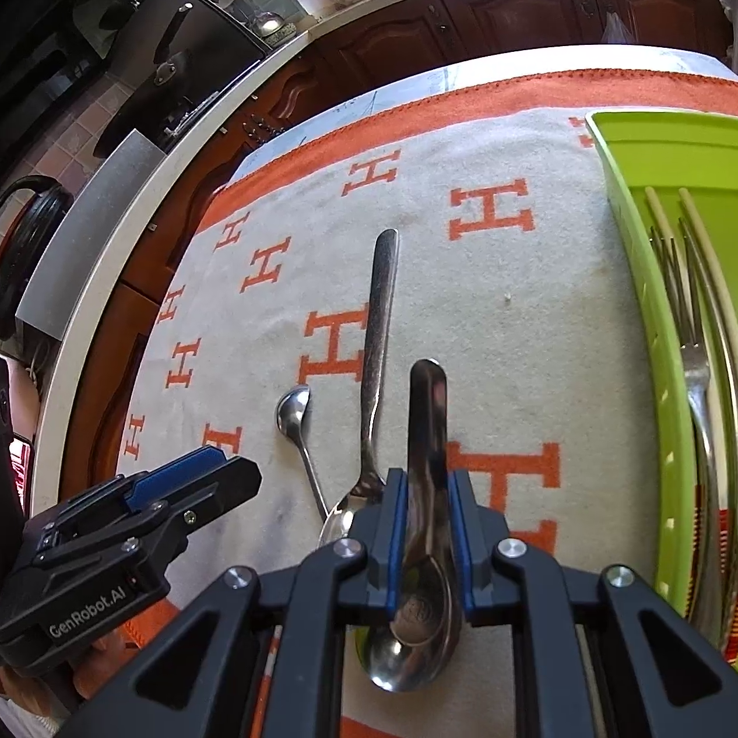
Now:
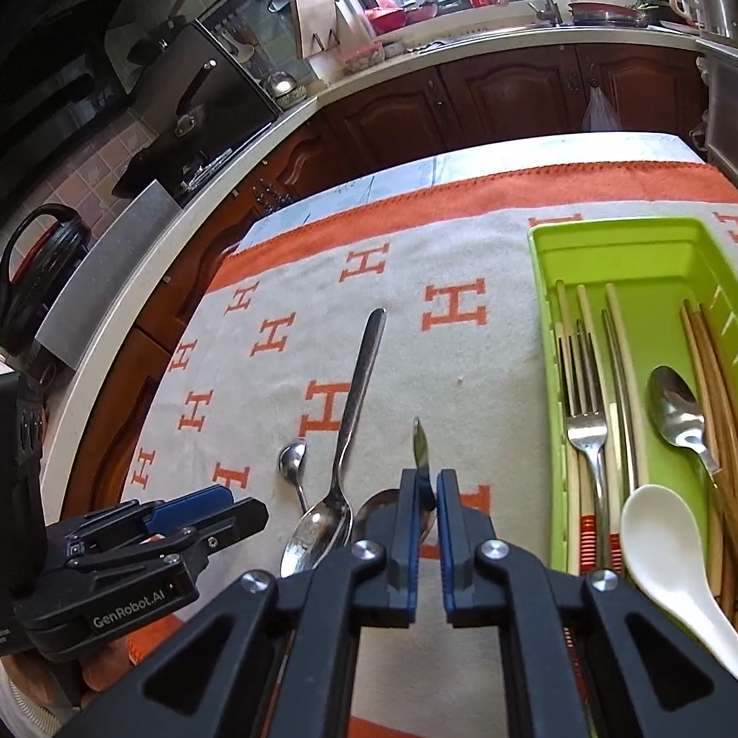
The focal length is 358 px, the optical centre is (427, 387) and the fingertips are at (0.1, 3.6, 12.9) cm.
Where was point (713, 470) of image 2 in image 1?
out of view
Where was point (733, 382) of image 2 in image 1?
out of view
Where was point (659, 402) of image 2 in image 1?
out of view
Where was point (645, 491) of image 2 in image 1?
out of view
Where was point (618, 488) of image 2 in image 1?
[724, 447]
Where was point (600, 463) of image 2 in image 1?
[704, 413]
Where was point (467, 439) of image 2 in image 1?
[523, 378]
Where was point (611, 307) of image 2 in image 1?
[690, 217]
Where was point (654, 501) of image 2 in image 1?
out of view
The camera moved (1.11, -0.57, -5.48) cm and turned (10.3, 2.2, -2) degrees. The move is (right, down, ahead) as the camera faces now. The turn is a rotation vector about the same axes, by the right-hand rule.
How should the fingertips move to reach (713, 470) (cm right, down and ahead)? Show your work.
Match in image 1: out of view, so can't triangulate
Depth ~ 12.2 cm
Right of the camera ~ 13.2 cm
Down from the camera ~ 3.8 cm
Offset = (right, down, depth) - fingertips = (13.2, 3.8, 12.2) - (0.1, 3.6, 12.9) = (13.1, 0.2, -0.7) cm
If I closed now, would that point be between the fingertips? no
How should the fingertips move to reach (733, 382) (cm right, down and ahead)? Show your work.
Match in image 1: out of view, so can't triangulate
Depth ~ 14.1 cm
Right of the camera ~ 16.6 cm
Down from the camera ~ -0.3 cm
Offset = (right, down, depth) - fingertips = (16.6, -0.3, 14.1) - (0.1, 3.6, 12.9) = (16.5, -3.9, 1.2) cm
If I closed now, would that point be between the fingertips? no
